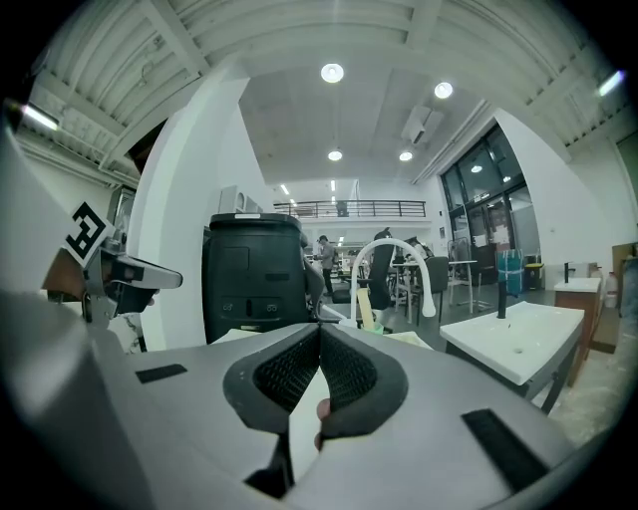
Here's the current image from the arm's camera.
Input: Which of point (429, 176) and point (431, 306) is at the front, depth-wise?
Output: point (431, 306)
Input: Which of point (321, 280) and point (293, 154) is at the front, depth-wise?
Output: point (321, 280)
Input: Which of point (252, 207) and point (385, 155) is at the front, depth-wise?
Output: point (252, 207)
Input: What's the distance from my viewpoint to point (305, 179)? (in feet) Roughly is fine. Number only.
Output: 20
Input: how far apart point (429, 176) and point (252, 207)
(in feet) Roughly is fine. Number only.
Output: 22
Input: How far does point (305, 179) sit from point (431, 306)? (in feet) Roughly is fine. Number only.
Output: 23
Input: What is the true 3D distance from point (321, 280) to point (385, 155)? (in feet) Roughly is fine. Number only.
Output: 21
